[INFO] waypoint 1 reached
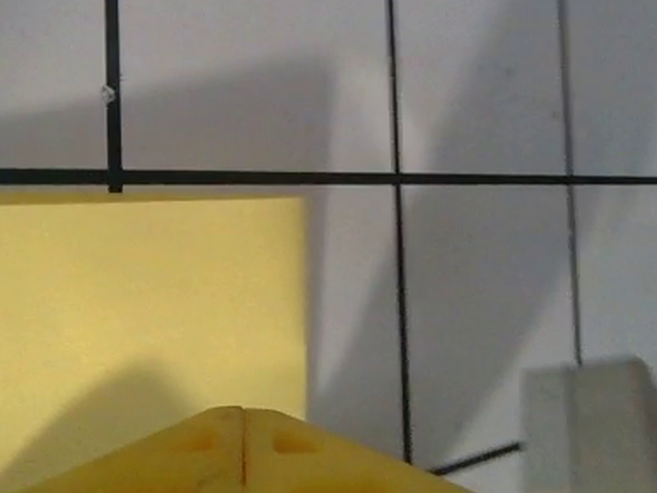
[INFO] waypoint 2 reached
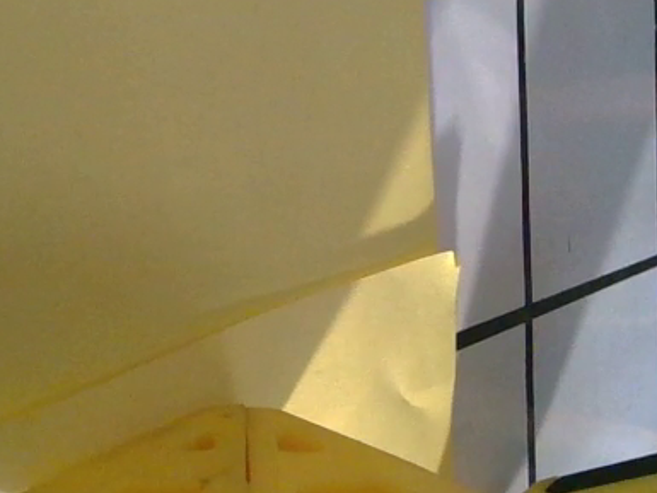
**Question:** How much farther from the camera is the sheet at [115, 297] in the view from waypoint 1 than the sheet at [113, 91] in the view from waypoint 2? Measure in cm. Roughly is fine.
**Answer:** 8cm

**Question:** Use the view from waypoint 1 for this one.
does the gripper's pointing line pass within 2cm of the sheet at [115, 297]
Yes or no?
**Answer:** no

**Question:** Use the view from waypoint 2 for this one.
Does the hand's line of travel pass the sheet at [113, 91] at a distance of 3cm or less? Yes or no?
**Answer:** no

